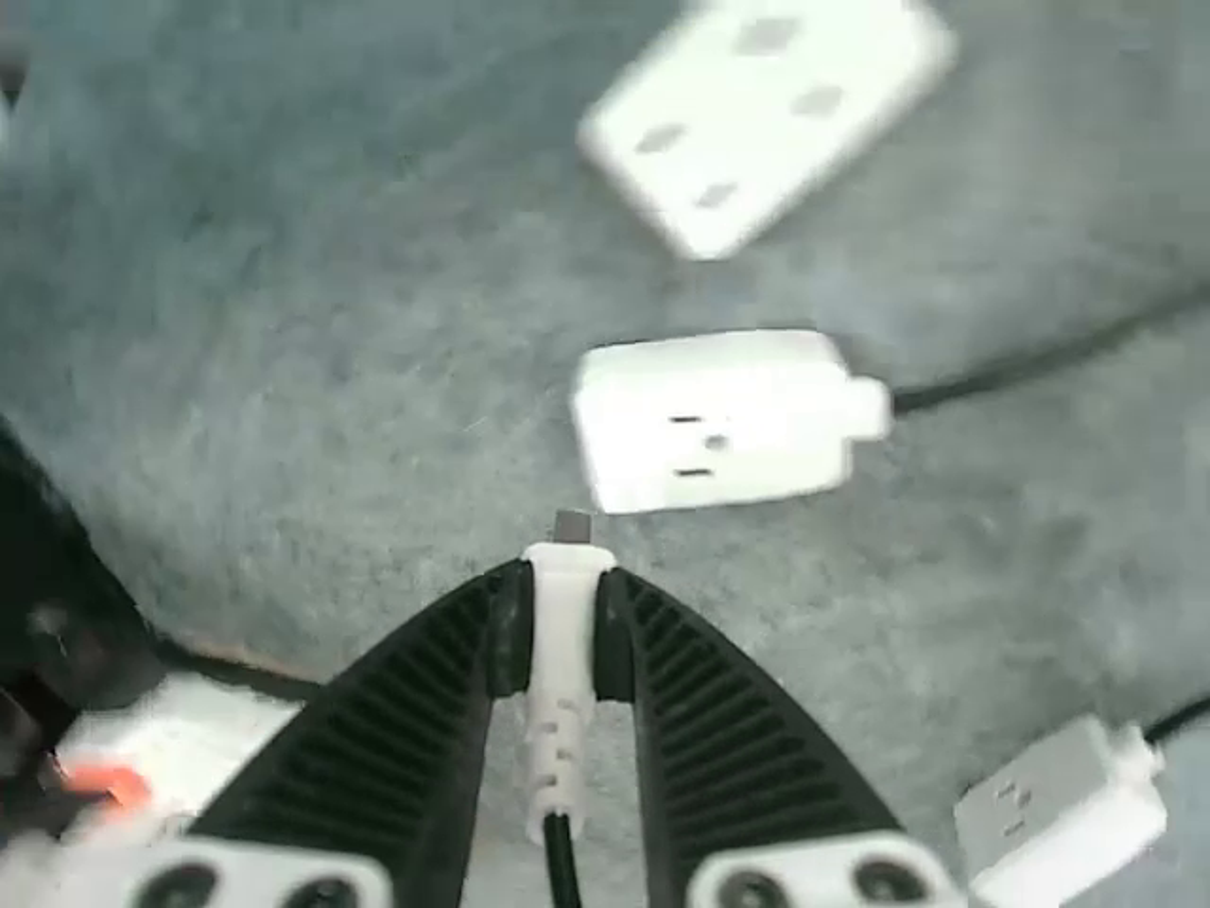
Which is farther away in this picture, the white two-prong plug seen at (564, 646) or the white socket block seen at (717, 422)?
Probably the white socket block.
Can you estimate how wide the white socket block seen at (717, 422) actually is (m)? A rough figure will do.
Close to 0.03 m.
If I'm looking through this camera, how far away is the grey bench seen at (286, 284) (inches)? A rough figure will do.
Its depth is about 7 in.
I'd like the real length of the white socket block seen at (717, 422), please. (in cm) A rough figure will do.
6 cm.
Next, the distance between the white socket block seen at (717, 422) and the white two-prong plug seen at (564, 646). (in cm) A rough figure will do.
They're about 5 cm apart.
